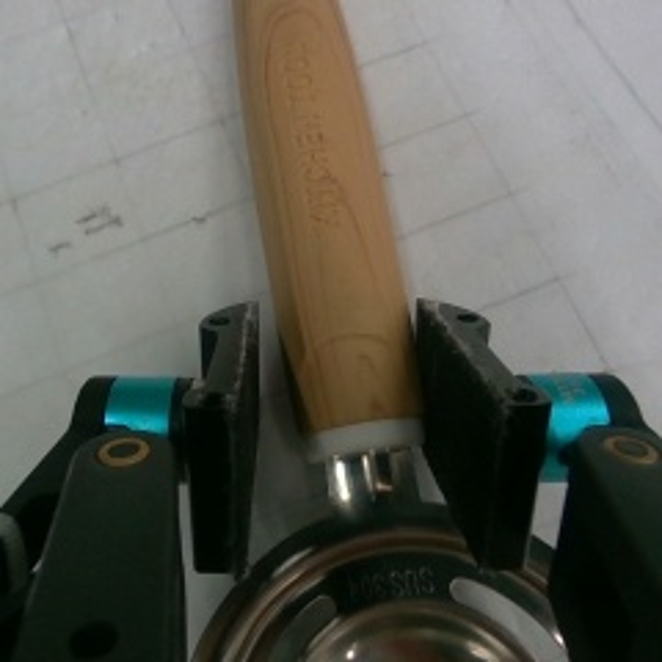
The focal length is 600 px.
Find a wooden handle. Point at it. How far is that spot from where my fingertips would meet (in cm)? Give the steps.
Where the fingertips would meet: at (323, 375), depth ≈ 11.2 cm
Wooden handle: at (326, 219), depth ≈ 10.1 cm
Forward = object depth - fingertip depth = 10.1 - 11.2 = -1.1 cm
Right of the fingertips ≈ 0.0 cm
Down from the fingertips ≈ -2.7 cm
Straight-line distance = √(forward² + right² + down²) = √((-1.1)² + 0.0² + (-2.7)²) = 2.9 cm
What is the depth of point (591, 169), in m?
0.118
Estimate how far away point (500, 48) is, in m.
0.126
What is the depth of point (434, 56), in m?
0.127
